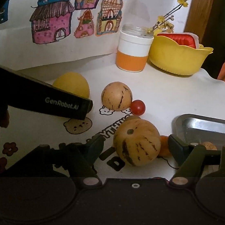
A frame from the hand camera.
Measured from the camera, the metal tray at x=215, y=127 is 24 cm away.
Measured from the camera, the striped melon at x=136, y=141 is 14 cm away.
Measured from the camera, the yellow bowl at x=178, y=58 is 36 cm away.
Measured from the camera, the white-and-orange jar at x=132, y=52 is 34 cm away.
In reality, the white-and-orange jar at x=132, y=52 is 8 cm wide.
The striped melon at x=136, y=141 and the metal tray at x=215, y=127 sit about 17 cm from each other.
